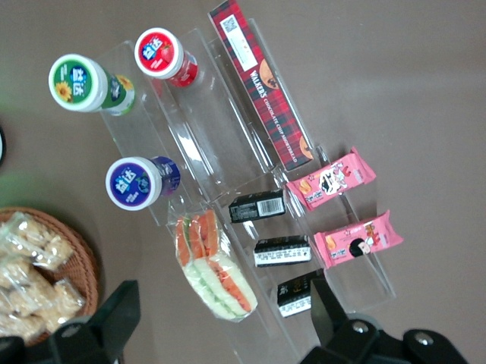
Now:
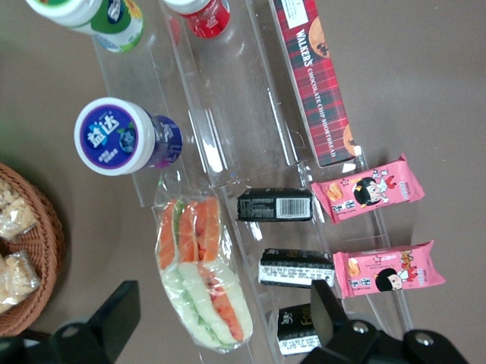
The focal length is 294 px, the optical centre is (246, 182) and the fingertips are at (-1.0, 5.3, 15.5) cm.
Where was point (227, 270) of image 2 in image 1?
[226, 259]
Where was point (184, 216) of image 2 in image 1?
[191, 228]
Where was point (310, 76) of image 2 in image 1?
[267, 104]
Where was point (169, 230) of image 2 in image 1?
[183, 240]
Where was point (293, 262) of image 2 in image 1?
[278, 246]
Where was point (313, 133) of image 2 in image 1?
[277, 146]
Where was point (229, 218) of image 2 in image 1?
[224, 223]
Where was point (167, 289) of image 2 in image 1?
[189, 279]
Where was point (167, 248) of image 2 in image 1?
[184, 252]
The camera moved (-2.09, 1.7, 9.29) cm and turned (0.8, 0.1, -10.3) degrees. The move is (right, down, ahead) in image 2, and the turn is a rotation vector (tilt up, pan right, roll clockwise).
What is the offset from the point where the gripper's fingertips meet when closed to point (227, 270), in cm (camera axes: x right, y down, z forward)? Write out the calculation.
Same point in image 1: (226, 259)
Lens distortion: small, but the shift is too small to rely on once the turn is undone
Depth by eye: about 19.5 cm
Right of the camera = (x - centre x) * depth / focal length = (227 - 246) * 19.5 / 294 = -1.3 cm
Down from the camera = (y - centre y) * depth / focal length = (270 - 182) * 19.5 / 294 = 5.8 cm
From the fingertips = (right, down, depth) - fingertips = (-1.3, 5.8, 19.5) - (-1.0, 5.3, 15.5) = (-0.3, 0.5, 4.0) cm
Between the fingers? no
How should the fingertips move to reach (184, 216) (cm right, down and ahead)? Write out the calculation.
Same point in image 1: (191, 228)
Lens distortion: small
With the camera's turn undone = (191, 228) rotated by (-0.8, -0.1, 10.3) degrees = (183, 222)
Shift in y = 222 - 216 = 6 px, too small to triangulate
Depth by eye: about 23.3 cm
Right of the camera = (x - centre x) * depth / focal length = (184 - 246) * 23.3 / 294 = -4.9 cm
Down from the camera = (y - centre y) * depth / focal length = (216 - 182) * 23.3 / 294 = 2.7 cm
From the fingertips = (right, down, depth) - fingertips = (-4.9, 2.7, 23.3) - (-1.0, 5.3, 15.5) = (-3.9, -2.6, 7.8) cm
Between the fingers? no
